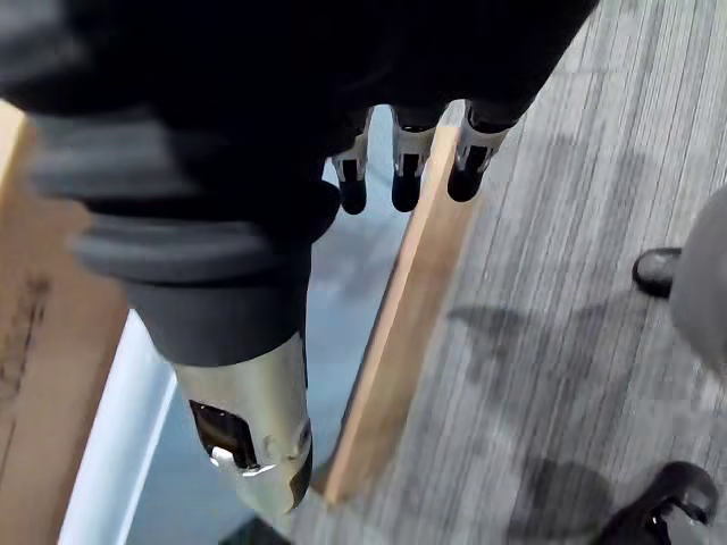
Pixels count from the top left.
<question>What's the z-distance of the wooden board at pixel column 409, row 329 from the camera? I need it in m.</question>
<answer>about 0.583 m</answer>
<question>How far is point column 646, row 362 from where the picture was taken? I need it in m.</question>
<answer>about 0.459 m</answer>
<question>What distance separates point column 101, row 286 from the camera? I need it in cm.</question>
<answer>about 16.5 cm</answer>
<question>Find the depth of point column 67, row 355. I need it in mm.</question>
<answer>about 164 mm</answer>
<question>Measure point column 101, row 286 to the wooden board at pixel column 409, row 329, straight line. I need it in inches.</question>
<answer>about 18.7 in</answer>
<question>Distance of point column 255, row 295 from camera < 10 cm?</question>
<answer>yes</answer>
